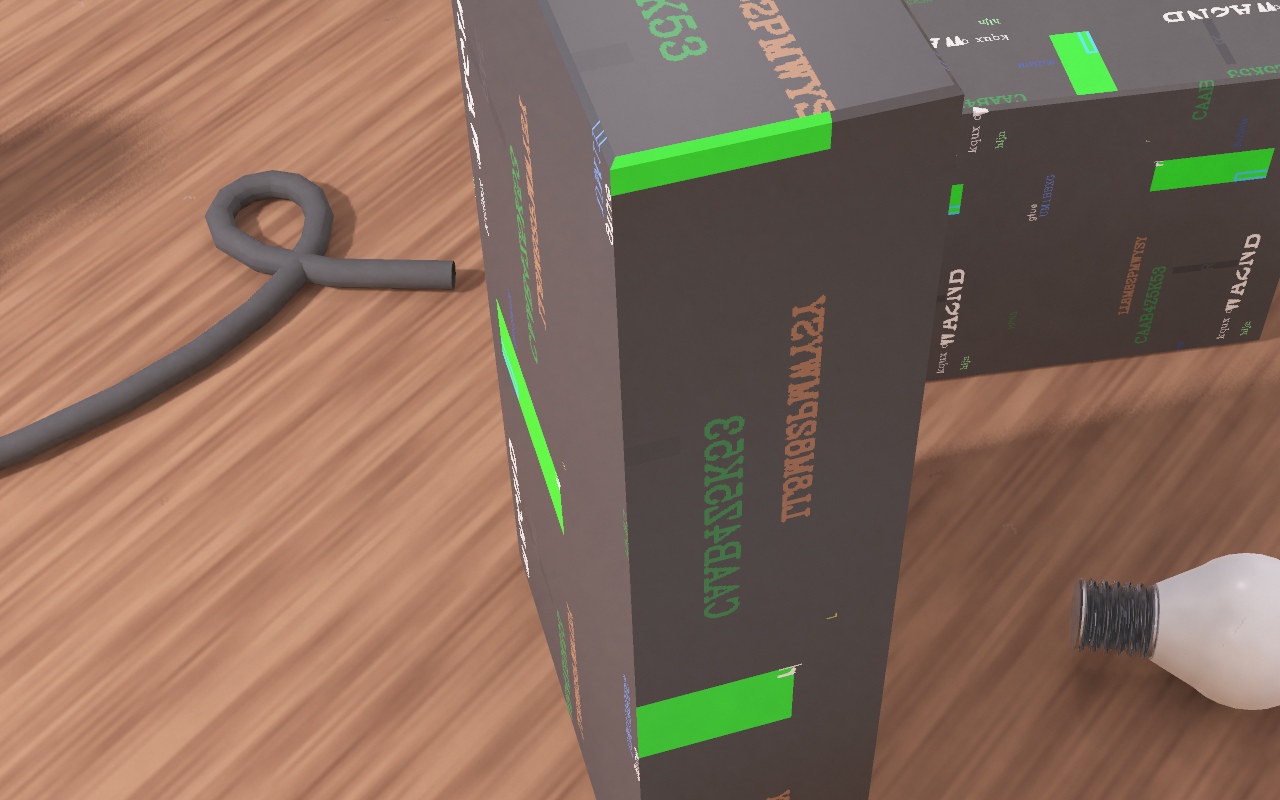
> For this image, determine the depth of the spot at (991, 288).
roughly 0.38m
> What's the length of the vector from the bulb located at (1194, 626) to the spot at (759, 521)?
roughly 0.13m
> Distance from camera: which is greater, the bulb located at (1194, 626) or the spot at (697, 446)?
the bulb located at (1194, 626)
